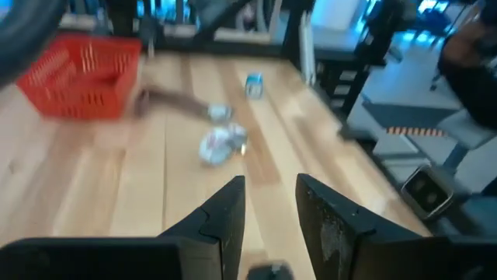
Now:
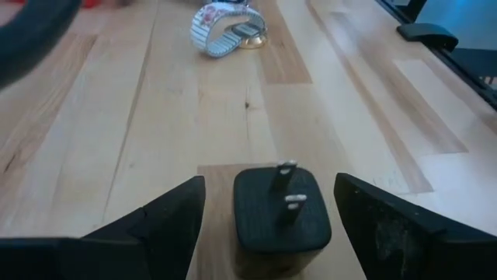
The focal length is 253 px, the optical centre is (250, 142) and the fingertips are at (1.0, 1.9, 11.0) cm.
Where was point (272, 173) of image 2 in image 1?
[267, 271]
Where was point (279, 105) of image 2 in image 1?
[263, 204]
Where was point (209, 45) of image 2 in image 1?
[211, 158]
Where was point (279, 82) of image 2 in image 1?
[260, 185]
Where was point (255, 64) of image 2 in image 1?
[243, 171]
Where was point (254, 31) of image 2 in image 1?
[240, 142]
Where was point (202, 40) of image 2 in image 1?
[207, 156]
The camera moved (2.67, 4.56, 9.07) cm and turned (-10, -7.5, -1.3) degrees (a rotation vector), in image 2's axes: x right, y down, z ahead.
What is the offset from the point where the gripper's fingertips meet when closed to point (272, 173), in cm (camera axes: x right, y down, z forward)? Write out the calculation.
Same point in image 1: (267, 271)
Lens distortion: small
With the camera's turn undone = (267, 271) rotated by (10, 7.5, 1.3) degrees = (296, 222)
Disparity in y = 222 − 173 = 49 px
Pixels from centre = 222 − 142 = 80 px
Depth = (focal length × move down − pixels from centre × move ahead) / disparity = (253 × 4.56 − 80 × 9.07) / 49 = (1153.68 − 725.6) / 49 = 428.08 / 49 = 8.7 cm
Right of the camera = (x − centre x) × depth / focal length = (272 − 250) × 8.7 / 253 = 0.8 cm
Down from the camera = (y − centre y) × depth / focal length = (173 − 142) × 8.7 / 253 = 1.1 cm
From the fingertips = (right, down, depth) − fingertips = (0.8, 1.1, 8.7) − (1.0, 1.9, 11.0) = (-0.2, -0.8, -2.3) cm
Is that point where the fingertips would close? maybe
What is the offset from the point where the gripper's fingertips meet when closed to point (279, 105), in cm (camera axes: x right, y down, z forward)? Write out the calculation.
Same point in image 1: (263, 204)
Lens distortion: small
With the camera's turn undone = (263, 204) rotated by (10, 7.5, 1.3) degrees = (295, 160)
Disparity in y = 160 − 105 = 55 px
Pixels from centre = 160 − 142 = 18 px
Depth = (focal length × move down − pixels from centre × move ahead) / disparity = (253 × 4.56 − 18 × 9.07) / 55 = (1153.68 − 163.26) / 55 = 990.42 / 55 = 18.0 cm
Right of the camera = (x − centre x) × depth / focal length = (279 − 250) × 18.0 / 253 = 2.1 cm
Down from the camera = (y − centre y) × depth / focal length = (105 − 142) × 18.0 / 253 = -2.6 cm
From the fingertips = (right, down, depth) − fingertips = (2.1, -2.6, 18.0) − (1.0, 1.9, 11.0) = (1.1, -4.5, 7.0) cm
Is that point where the fingertips would close? no
